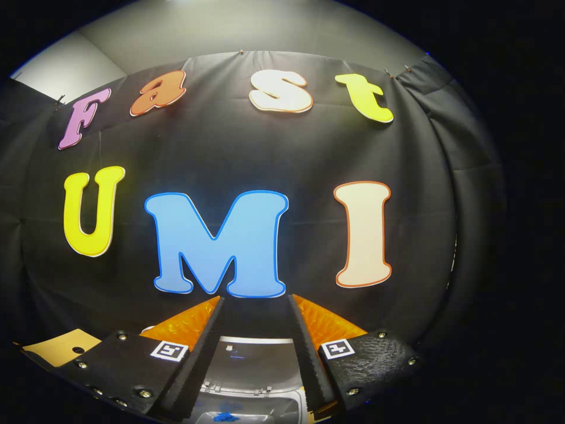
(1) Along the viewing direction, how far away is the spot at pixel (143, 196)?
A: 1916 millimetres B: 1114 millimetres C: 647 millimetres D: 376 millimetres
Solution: D
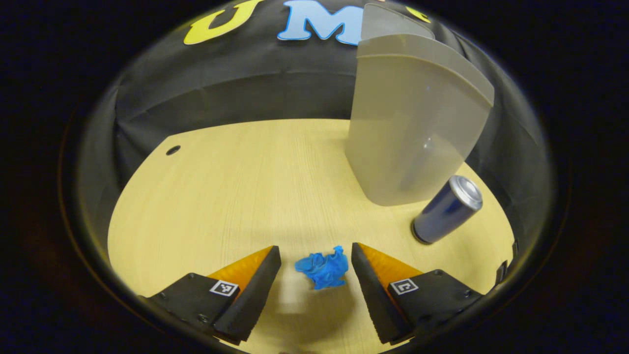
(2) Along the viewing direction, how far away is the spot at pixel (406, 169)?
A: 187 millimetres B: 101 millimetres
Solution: A
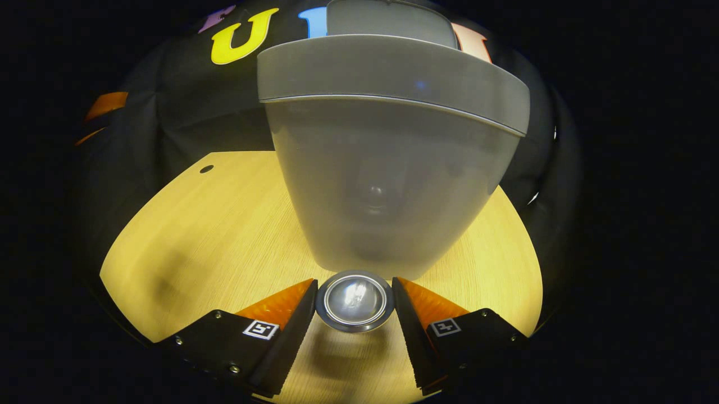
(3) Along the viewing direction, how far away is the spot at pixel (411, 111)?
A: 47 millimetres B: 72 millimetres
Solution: B
